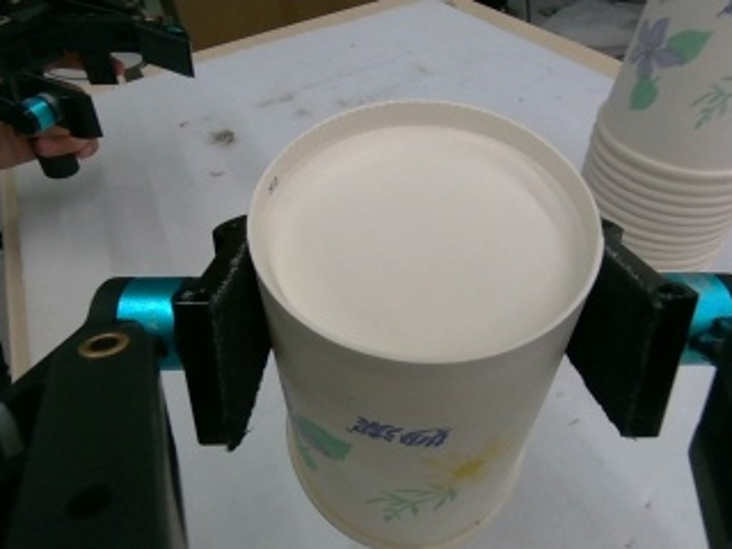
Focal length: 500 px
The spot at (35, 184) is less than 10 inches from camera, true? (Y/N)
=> N
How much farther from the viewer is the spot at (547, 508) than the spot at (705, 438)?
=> 5.1 inches
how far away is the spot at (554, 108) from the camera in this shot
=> 16.7 inches
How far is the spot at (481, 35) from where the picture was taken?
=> 21.3 inches
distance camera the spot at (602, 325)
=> 3.5 inches
